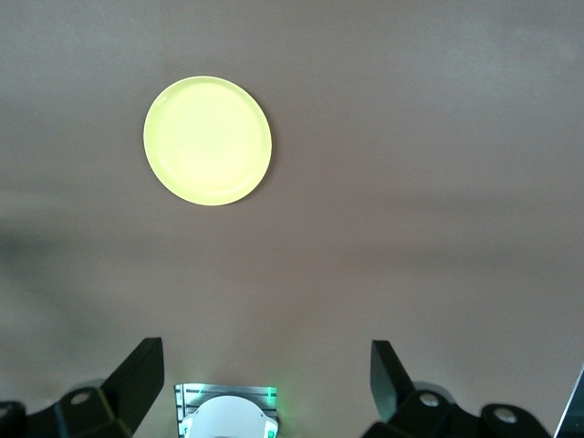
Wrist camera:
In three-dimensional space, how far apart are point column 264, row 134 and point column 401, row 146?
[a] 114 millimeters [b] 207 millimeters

b

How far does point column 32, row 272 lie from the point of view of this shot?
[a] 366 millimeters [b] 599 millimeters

b

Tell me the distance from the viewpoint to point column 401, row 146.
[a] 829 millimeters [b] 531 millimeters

b

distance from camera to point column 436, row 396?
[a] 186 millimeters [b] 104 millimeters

b

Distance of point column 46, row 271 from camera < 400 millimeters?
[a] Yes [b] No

b

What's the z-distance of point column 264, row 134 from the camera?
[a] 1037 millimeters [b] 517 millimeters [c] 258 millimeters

b

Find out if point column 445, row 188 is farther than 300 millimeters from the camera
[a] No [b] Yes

b

